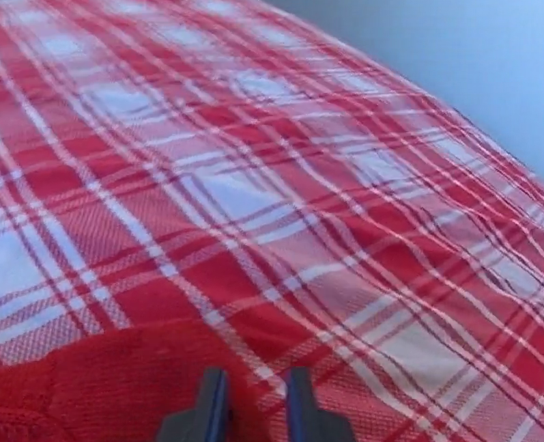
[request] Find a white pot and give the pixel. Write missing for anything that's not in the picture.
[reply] missing
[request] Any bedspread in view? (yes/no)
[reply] Yes.
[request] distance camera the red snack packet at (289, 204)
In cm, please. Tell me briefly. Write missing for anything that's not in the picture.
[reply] missing
